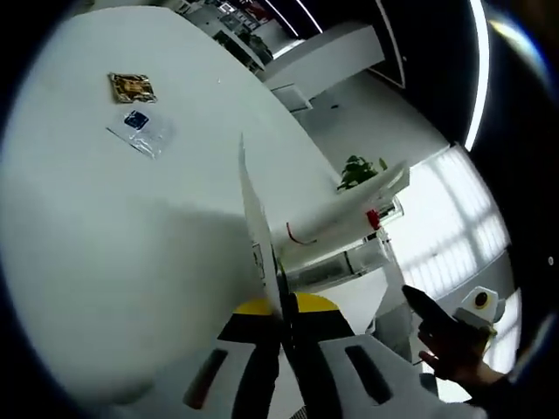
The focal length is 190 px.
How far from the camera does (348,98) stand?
295.6 cm

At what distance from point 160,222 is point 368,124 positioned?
3248mm

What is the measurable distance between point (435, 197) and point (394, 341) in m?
1.854

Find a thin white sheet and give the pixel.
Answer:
(255, 218)

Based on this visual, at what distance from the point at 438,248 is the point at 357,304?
2.185 m

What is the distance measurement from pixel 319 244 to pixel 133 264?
218 millimetres

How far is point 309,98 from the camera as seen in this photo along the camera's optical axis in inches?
104.53

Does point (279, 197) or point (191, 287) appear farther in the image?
point (279, 197)

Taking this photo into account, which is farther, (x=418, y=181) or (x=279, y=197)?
(x=418, y=181)

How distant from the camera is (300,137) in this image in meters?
0.882

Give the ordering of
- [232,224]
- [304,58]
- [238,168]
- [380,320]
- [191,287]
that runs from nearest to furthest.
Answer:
1. [191,287]
2. [232,224]
3. [238,168]
4. [380,320]
5. [304,58]

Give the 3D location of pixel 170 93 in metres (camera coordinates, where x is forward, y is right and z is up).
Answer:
(0.187, -0.160, 0.162)

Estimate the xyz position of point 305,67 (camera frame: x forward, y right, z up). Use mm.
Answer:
(2132, 317, 2083)

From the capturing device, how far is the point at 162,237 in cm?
11.5

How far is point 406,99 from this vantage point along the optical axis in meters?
2.344

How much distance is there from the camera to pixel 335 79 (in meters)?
2.375

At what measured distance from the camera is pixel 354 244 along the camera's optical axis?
72.4 centimetres

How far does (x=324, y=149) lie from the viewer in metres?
2.959
